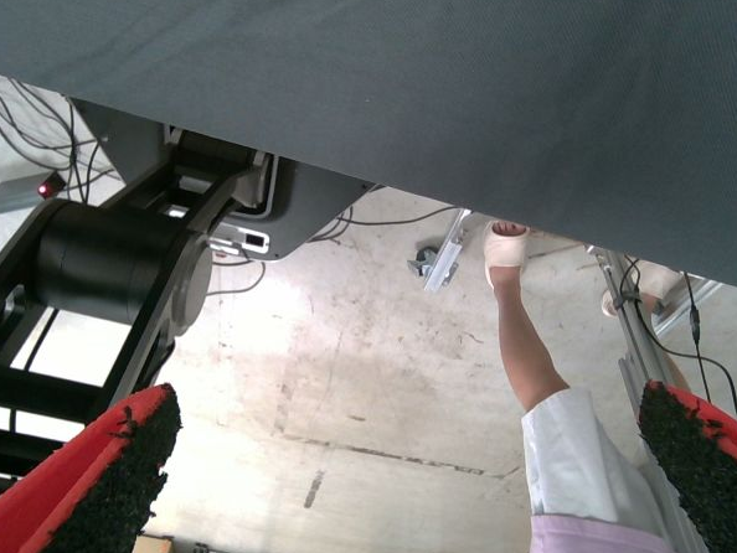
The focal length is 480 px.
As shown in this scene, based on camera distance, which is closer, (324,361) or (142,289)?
(142,289)

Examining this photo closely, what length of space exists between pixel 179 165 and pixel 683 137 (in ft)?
2.569

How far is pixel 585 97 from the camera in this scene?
7.70 inches

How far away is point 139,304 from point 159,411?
45.5 centimetres

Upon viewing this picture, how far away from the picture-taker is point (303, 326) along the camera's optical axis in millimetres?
1595

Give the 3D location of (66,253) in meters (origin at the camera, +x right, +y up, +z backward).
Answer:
(-0.304, 0.023, -0.477)

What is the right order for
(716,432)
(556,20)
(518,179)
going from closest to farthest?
(716,432) < (556,20) < (518,179)

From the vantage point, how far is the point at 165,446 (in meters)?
0.087

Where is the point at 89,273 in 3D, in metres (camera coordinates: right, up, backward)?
(-0.282, 0.003, -0.481)

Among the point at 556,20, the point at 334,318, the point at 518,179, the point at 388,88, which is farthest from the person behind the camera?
the point at 334,318

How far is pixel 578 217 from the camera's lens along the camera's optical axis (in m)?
0.236

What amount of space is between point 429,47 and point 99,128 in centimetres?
86.0

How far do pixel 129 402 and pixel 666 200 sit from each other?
0.780 ft

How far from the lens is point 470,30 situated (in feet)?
0.601

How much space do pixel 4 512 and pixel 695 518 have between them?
0.105 m

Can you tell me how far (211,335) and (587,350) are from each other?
1.268m

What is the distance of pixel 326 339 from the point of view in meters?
1.633

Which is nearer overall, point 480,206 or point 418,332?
point 480,206

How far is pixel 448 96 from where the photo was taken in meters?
0.201

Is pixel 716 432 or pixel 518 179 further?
pixel 518 179

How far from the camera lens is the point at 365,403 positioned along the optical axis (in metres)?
1.888

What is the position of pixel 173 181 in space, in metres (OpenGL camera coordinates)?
(-0.340, 0.165, -0.834)

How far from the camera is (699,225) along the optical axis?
0.760 feet
